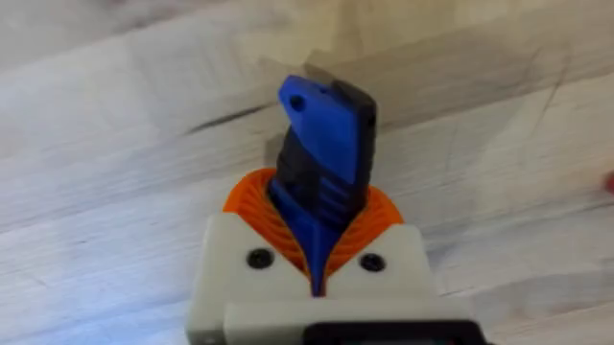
How far does the camera sit from pixel (308, 126)? (in inches) Round it. 6
What's the camera's distance to pixel (423, 234)? (in inches) Round it. 10
What depth does the camera see pixel (425, 47) at? (in inches) Round it. 8
What distance separates pixel (425, 47) from pixel (402, 207)? (in inches) Round it. 4
How far off is pixel (402, 207) from whoever took this picture? (in inches) Round it. 10
Depth estimate for pixel (25, 278), please. (in inches) Round it. 10
